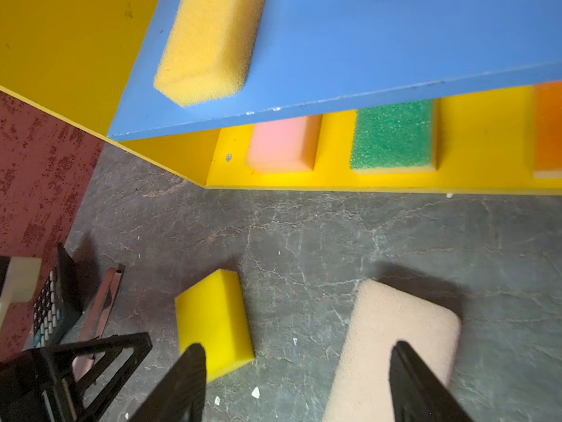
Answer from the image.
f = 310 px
Suppose a gust pushed the pale sponge @ 207,57 leftward in the camera's view. Would that bring it nearer to the green sponge @ 395,141 side to side?

no

On the horizontal interval spanning the centers of the green sponge @ 395,141 and the pale sponge @ 207,57, which end, left or right, is the pale sponge @ 207,57 at?

left

